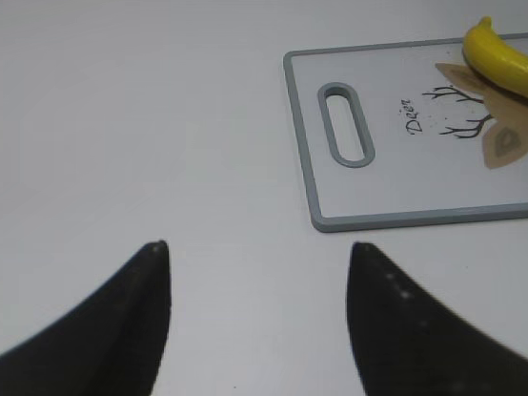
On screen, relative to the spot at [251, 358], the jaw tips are higher.
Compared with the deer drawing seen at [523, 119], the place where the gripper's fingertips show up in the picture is lower.
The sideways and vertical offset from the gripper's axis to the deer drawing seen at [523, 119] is 25.3 cm right and 5.4 cm down.
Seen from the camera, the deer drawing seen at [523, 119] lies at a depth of 44.2 cm.
